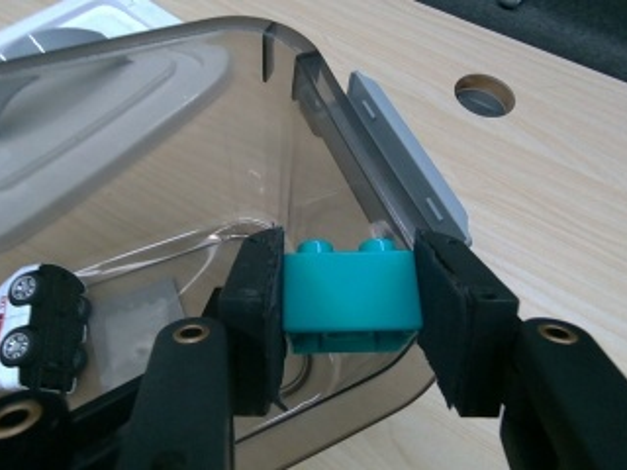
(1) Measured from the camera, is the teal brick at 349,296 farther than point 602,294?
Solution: no
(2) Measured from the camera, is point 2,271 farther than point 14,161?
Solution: yes
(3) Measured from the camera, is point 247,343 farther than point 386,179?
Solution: no
